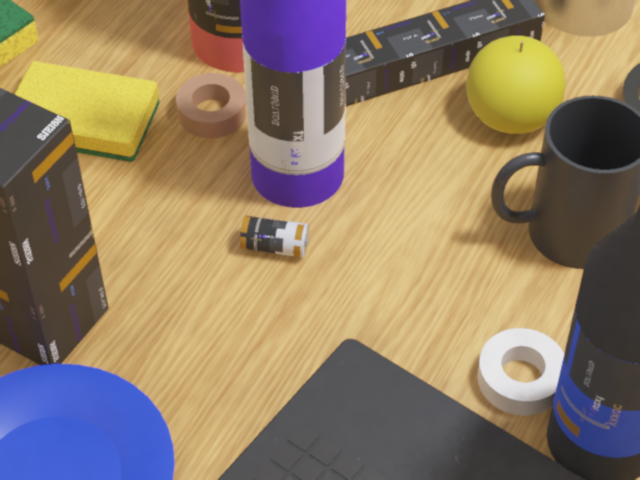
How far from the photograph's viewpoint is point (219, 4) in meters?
1.16

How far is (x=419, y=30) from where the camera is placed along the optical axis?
1.20 meters

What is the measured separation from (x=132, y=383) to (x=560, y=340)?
31.6 centimetres

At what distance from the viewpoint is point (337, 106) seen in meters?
1.06

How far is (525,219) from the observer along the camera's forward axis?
1.08 meters

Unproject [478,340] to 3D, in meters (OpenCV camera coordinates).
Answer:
(0.117, 0.074, 1.043)

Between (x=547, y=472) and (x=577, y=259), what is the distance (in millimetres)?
189

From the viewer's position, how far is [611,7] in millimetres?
1225

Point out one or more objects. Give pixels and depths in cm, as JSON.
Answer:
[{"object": "battery", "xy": [274, 236], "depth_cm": 107.7}, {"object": "box", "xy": [432, 45], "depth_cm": 118.7}]

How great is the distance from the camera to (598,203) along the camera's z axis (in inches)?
40.30

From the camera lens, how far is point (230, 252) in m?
1.10

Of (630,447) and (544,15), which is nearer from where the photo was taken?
(630,447)

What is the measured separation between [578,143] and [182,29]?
383mm

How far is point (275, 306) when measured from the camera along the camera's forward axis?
3.490 feet

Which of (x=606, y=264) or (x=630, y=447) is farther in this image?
(x=630, y=447)

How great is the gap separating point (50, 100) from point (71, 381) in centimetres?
27.3

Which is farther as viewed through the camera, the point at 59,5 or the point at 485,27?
the point at 59,5

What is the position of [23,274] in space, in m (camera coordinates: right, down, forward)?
(-0.197, 0.023, 0.938)
